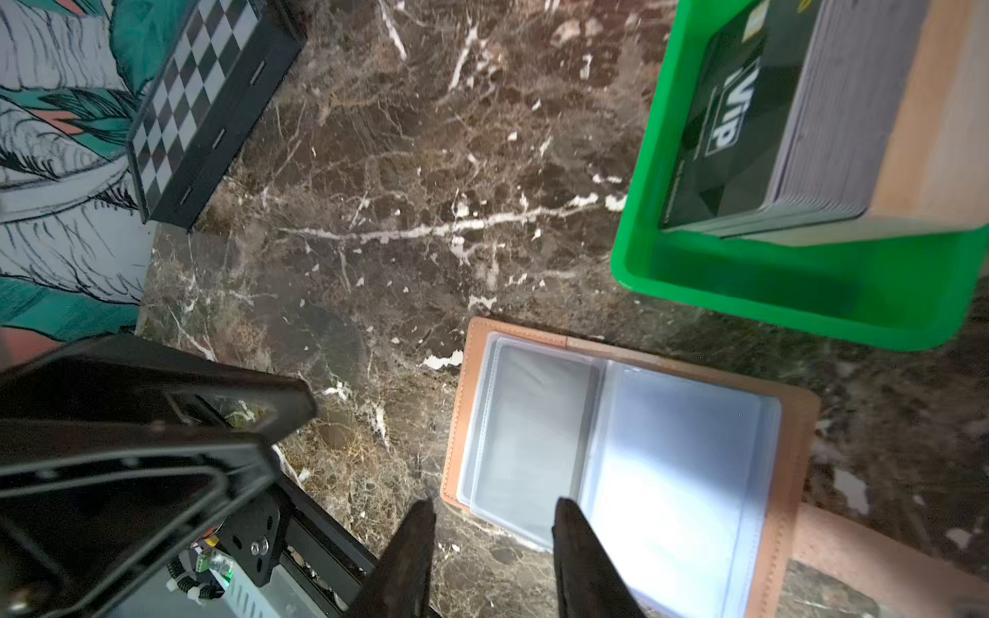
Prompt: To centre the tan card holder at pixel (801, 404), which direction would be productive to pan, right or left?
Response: right

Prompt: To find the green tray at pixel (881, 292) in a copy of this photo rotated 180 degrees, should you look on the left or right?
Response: left

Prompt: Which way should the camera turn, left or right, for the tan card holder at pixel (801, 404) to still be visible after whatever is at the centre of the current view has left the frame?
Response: right

